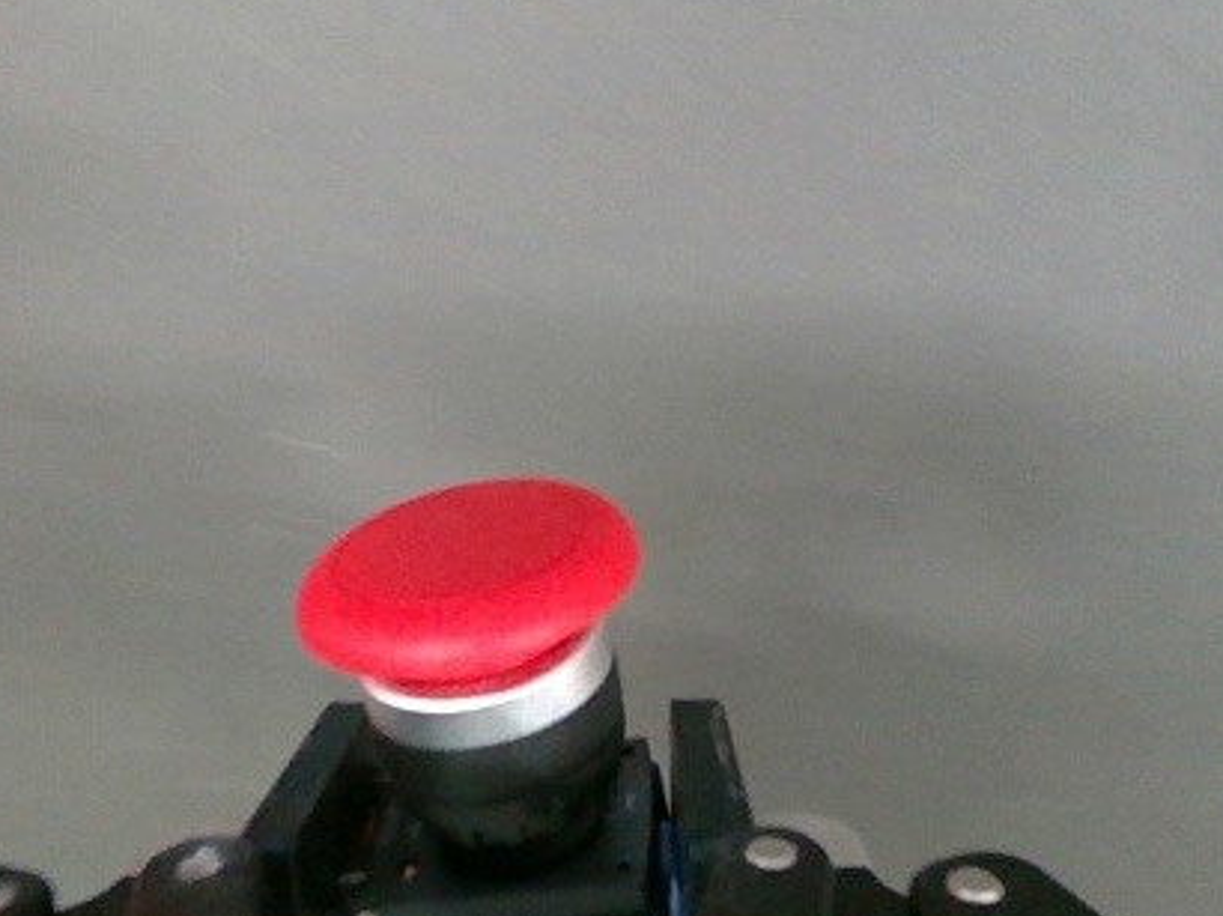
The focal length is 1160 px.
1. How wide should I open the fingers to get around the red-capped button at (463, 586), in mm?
37 millimetres
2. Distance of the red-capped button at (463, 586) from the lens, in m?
0.128 metres
